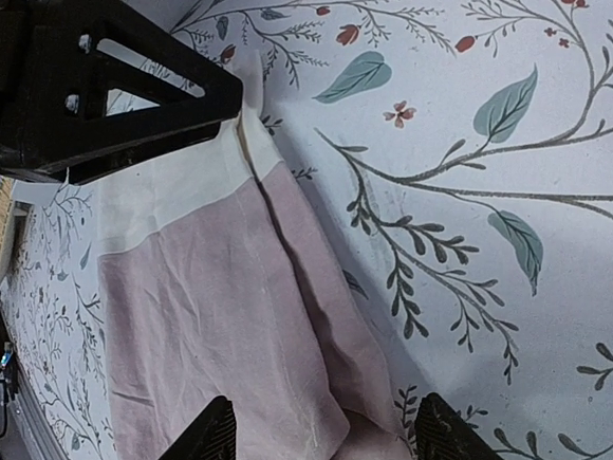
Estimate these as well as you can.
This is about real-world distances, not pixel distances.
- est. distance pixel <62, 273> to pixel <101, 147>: 246 mm.
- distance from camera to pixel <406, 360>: 109 mm.
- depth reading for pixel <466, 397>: 96 mm.
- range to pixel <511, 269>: 96 mm.
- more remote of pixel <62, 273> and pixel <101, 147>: Pixel <62, 273>.
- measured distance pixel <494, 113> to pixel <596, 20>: 58 mm.
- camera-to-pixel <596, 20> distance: 84 mm.
